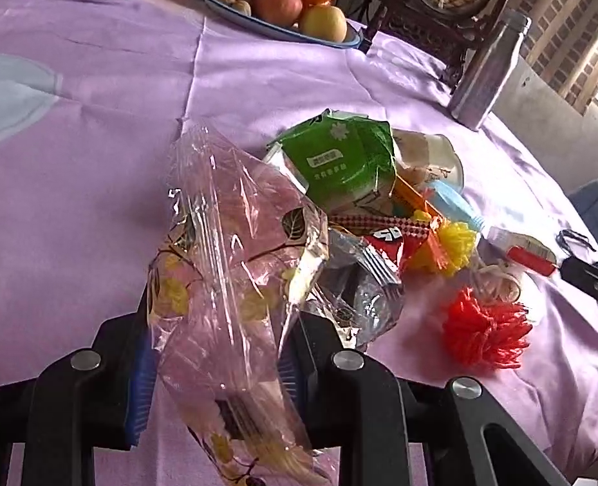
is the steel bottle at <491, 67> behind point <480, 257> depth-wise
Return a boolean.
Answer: True
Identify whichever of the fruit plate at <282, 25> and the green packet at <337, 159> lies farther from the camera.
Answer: fruit plate
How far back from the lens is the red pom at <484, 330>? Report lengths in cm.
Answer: 21.0
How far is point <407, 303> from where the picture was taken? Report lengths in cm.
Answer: 24.4
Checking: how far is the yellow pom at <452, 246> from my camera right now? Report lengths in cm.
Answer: 25.5
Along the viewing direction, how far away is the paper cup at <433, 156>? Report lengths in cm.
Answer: 32.9
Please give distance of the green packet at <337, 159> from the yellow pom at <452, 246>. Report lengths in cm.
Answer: 9.9
